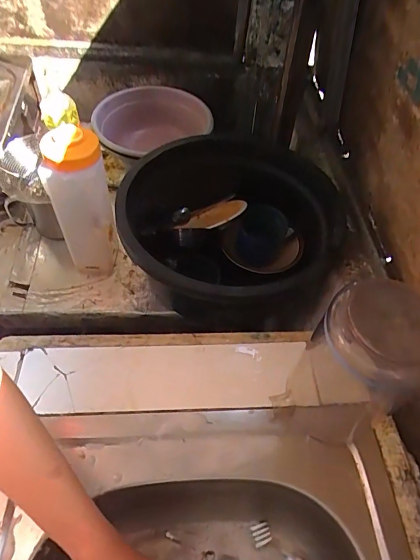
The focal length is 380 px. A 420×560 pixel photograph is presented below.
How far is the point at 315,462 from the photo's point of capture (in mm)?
465

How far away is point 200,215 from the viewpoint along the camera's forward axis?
0.95 metres

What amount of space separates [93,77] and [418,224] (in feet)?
3.48

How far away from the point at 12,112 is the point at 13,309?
1.608ft

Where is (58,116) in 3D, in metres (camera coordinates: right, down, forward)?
(-0.353, -0.382, 0.889)

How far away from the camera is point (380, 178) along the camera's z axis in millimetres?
698

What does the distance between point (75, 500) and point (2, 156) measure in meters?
0.76

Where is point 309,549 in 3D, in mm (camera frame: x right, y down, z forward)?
(128, 345, 488)

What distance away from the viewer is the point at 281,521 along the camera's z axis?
1.608 ft

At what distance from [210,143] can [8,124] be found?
1.557ft

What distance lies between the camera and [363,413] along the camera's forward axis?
19.71 inches

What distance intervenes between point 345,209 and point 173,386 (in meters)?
0.55

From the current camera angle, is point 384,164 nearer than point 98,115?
Yes

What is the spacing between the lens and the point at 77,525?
343mm

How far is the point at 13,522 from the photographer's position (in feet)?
1.34

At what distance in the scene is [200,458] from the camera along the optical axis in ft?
1.51

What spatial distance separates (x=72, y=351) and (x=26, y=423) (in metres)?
0.18

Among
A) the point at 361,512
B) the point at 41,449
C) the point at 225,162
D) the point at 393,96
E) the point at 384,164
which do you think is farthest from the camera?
the point at 225,162

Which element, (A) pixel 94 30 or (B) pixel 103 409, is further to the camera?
(A) pixel 94 30

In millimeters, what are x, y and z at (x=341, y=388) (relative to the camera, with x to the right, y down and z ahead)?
(180, 148, 522)

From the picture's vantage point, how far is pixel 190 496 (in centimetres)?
47.4

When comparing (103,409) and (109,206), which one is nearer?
(103,409)

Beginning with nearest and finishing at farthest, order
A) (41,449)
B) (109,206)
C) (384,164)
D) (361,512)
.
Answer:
(41,449)
(361,512)
(384,164)
(109,206)
